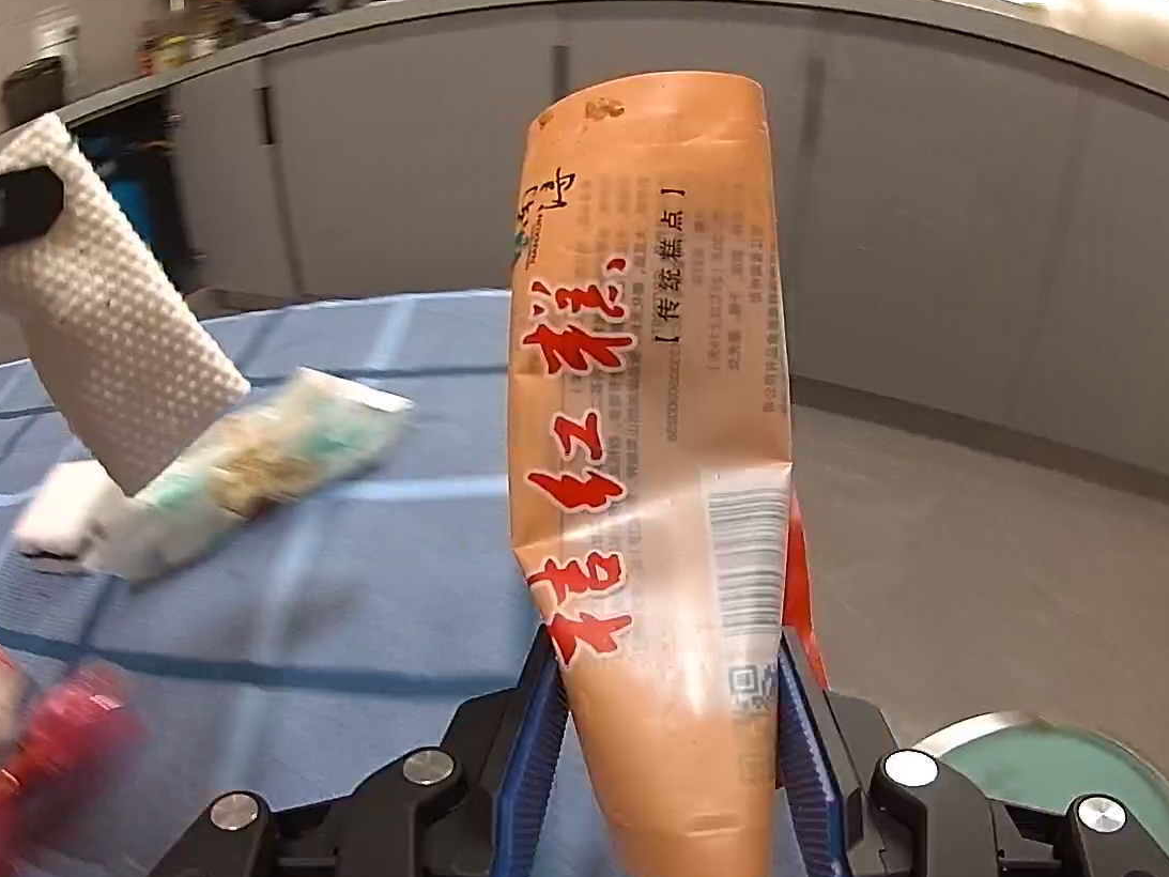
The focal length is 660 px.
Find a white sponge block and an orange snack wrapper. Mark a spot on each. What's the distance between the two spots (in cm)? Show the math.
White sponge block: pixel (122, 356), depth ~ 12.9 cm
Orange snack wrapper: pixel (650, 390), depth ~ 10.9 cm
Gap across the image ~ 14.2 cm
Depth gap = 12.9 - 10.9 = 2.0 cm
Straight-line distance = sqrt(gap across the image**2 + depth gap**2) = sqrt(14.2**2 + 2.0**2) = 14.3 cm
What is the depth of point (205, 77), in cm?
115.4
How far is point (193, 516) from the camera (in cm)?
23.3
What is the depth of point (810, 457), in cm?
113.2
